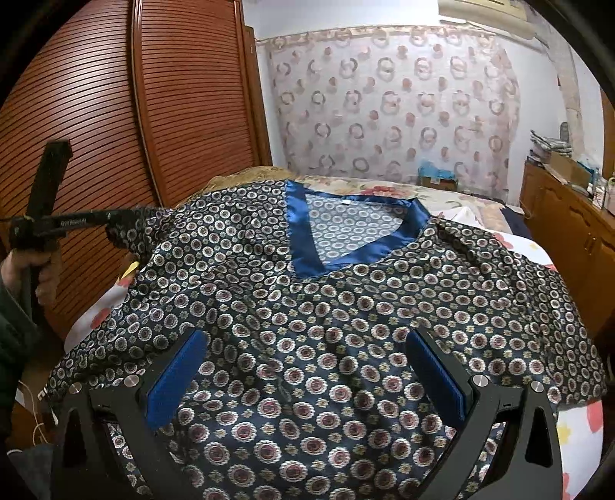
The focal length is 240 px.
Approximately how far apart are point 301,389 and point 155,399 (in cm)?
13.7

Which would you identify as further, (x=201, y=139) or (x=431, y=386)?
(x=201, y=139)

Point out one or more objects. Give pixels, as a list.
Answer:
- dark sleeve (14,346)

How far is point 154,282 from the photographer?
294 millimetres

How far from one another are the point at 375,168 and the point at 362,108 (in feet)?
1.875

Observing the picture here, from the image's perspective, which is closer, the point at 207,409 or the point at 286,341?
the point at 207,409

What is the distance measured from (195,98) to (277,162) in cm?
150.1

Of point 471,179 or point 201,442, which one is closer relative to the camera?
point 201,442

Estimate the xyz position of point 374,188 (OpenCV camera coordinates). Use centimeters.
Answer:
(40.0, -44.3, 134.9)

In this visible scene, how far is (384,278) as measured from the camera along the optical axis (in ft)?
0.911

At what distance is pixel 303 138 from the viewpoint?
82.98 inches

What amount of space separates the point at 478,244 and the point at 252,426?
0.360 meters

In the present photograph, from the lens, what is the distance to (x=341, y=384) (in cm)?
17.6

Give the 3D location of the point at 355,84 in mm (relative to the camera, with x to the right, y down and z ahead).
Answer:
(418, -1535, 1616)

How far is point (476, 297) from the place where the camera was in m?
0.223

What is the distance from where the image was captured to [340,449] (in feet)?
0.412

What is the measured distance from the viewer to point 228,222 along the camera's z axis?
0.388 m

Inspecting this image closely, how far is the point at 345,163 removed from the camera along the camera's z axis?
6.867 feet
